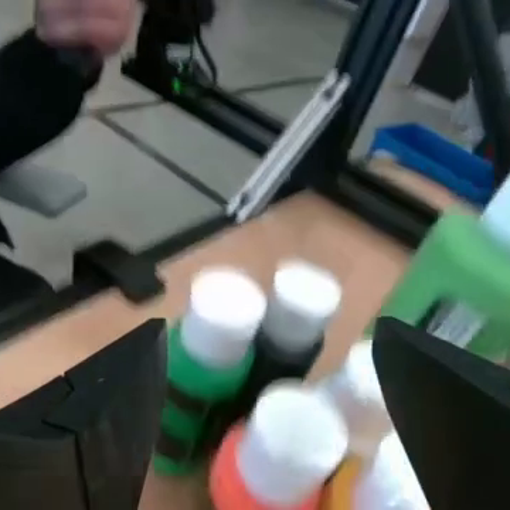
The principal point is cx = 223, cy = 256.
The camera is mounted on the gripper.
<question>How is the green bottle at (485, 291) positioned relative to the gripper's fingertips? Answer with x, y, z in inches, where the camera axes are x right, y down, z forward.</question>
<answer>2.9, -0.3, 1.5</answer>
